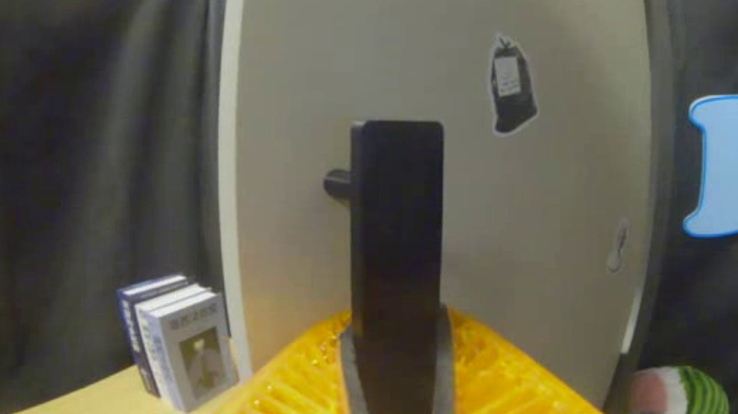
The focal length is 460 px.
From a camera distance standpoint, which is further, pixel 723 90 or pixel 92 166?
pixel 92 166

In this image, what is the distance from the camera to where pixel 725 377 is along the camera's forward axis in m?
0.716

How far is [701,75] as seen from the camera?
0.635 metres

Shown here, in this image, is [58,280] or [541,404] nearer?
[541,404]

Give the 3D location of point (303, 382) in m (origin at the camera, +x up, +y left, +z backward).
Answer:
(-0.052, 0.017, -0.111)

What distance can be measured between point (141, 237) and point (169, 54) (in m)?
0.471

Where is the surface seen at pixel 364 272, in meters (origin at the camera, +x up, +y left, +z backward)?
(-0.020, 0.002, -0.122)

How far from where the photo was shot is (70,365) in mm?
738

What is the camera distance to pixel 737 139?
62.8cm

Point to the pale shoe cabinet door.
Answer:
[402, 19]

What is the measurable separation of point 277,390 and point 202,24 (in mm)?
1128

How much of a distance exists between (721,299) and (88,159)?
1258 mm

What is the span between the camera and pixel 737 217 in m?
0.656

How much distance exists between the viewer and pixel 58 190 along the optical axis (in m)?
0.733

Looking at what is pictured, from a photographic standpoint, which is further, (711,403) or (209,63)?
(209,63)

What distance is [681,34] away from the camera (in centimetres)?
63.3

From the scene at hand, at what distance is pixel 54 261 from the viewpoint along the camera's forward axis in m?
0.729

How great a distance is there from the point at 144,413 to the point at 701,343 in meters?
1.043
